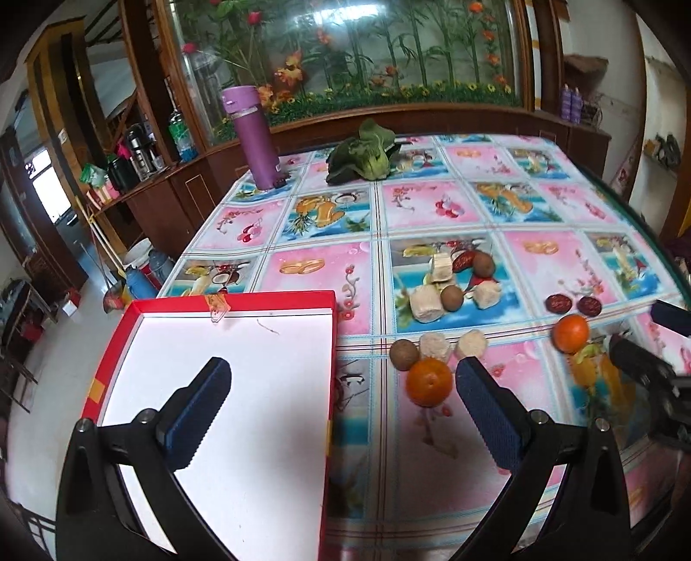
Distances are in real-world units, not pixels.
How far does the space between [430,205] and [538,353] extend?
0.806 ft

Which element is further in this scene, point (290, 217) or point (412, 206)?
point (290, 217)

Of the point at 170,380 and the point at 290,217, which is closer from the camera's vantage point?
the point at 170,380

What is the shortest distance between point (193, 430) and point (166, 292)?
304mm

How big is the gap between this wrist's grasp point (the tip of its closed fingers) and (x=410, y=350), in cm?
7.6

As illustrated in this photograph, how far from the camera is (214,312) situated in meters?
0.244

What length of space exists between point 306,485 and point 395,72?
4.810ft

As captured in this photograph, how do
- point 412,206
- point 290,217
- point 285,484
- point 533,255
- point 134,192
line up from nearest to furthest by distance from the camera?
point 285,484 < point 533,255 < point 412,206 < point 290,217 < point 134,192

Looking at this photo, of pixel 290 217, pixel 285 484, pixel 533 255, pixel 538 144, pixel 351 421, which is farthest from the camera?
pixel 538 144

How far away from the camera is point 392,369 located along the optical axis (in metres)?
0.198

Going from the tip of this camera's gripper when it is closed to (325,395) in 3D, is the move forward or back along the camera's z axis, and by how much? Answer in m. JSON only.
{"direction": "forward", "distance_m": 0.058}

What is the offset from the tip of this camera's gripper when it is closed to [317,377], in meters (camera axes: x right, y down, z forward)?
(-0.020, 0.039, 0.070)

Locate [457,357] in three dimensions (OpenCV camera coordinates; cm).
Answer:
(9.1, 5.8, 19.1)

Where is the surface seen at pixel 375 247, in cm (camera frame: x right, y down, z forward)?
(3.8, -4.3, 30.2)

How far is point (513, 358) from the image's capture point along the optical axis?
0.178 metres

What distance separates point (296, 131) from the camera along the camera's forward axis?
1117 millimetres

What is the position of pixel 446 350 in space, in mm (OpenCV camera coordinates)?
(77, 48, 181)

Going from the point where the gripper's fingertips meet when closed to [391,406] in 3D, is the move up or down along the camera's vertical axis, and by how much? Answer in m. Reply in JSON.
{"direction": "down", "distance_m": 0.054}

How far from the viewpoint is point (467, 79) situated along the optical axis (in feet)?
3.107

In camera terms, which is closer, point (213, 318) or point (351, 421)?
point (351, 421)

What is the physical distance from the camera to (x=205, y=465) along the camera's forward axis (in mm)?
149

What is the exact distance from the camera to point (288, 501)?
0.431 ft

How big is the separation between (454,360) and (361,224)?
21.4 centimetres

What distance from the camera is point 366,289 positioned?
0.859 feet

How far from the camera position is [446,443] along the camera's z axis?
14.8cm

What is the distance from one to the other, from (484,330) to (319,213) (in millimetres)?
277

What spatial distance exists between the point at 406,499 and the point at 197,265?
14.46 inches
